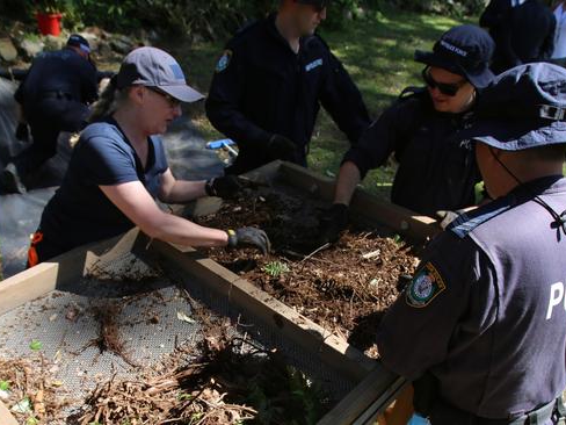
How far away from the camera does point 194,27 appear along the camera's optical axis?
10.4 metres

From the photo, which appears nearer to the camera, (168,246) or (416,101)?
(168,246)

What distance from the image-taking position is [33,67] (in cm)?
559

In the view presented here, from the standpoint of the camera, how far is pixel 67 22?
29.3ft

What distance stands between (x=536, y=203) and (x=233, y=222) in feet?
5.32

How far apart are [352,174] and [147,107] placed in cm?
109

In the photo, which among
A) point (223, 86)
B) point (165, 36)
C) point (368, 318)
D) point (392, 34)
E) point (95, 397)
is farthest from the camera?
point (392, 34)

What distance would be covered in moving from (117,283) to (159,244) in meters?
0.24

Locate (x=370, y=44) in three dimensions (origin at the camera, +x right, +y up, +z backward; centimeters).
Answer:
(196, 375, -1149)

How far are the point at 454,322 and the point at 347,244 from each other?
1.13 meters

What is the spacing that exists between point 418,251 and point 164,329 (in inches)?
49.4

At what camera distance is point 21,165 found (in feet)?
17.3

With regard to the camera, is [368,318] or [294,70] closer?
[368,318]

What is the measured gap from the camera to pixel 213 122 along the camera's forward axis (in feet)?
10.9

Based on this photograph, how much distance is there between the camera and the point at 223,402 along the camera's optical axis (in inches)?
66.0

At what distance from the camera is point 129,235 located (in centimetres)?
233

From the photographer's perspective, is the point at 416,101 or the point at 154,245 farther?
the point at 416,101

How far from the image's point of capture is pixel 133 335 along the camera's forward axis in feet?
6.42

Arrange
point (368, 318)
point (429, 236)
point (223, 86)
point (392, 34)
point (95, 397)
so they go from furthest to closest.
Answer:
point (392, 34), point (223, 86), point (429, 236), point (368, 318), point (95, 397)

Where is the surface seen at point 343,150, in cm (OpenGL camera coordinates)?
(80, 82, -678)

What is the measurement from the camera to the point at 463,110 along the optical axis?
2.64 metres

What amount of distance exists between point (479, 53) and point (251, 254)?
1.46 metres

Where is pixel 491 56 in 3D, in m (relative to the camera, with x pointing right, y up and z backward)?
(1.04, 0.78, -2.53)
